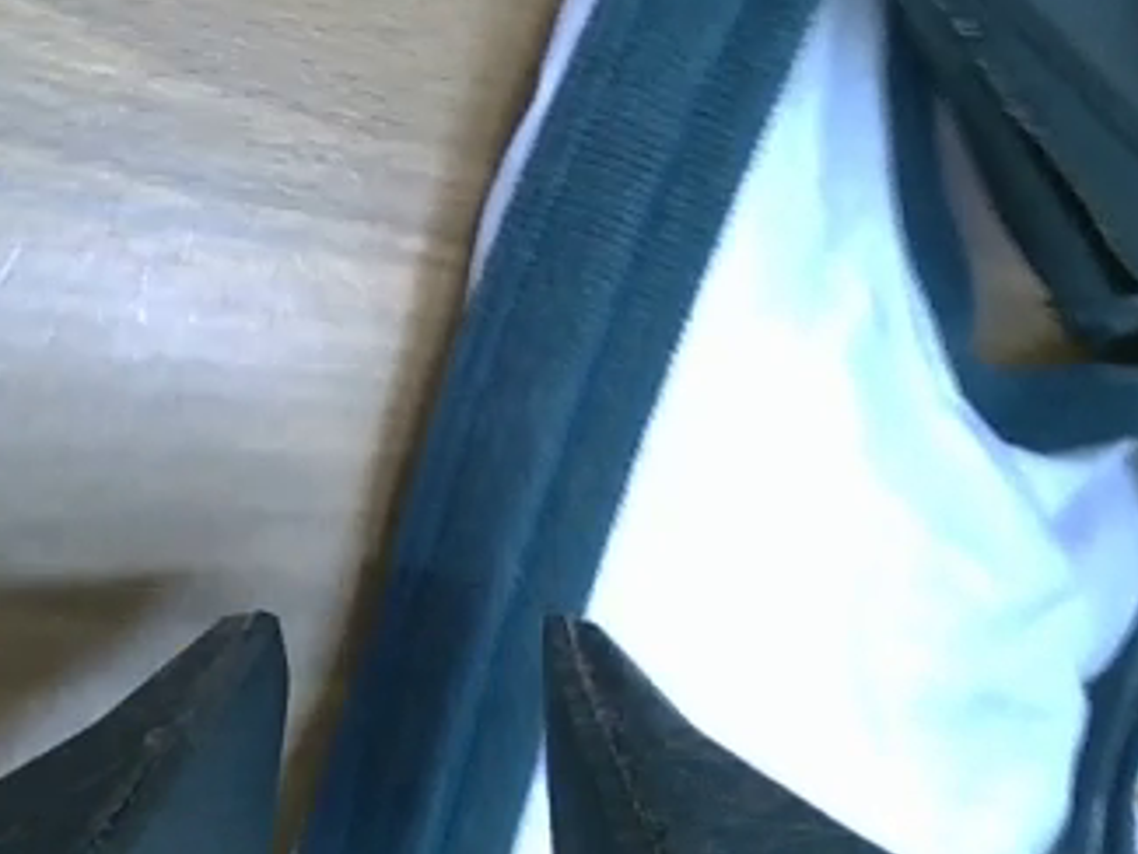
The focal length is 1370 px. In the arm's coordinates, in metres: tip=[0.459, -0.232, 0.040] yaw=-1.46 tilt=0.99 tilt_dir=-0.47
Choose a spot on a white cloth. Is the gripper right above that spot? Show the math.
White cloth: at (880, 596)
Spot straight below the gripper: (281, 609)
Gap right in the picture ≈ 0.117 m
Gap up in the picture ≈ -0.013 m
Picture right, in the arm's axes = (cos(yaw), sin(yaw)) = (cos(-1.46), sin(-1.46)) = (0.111, -0.994)
Picture up, in the arm's axes = (-sin(yaw), cos(yaw)) = (0.994, 0.111)
Move = gap right × picture right + gap up × picture up = 0.117 × (0.111, -0.994) + (-0.013) × (0.994, 0.111) = (0.000, -0.118) m
New position = tip + move = (0.459, -0.232) + (0.000, -0.118) = (0.459, -0.350) m
Distance to move = √(0.000² + (-0.118)²) = 0.118 m
Lined up (within 0.02 m)? 0.118 ≥ 0.02, so no
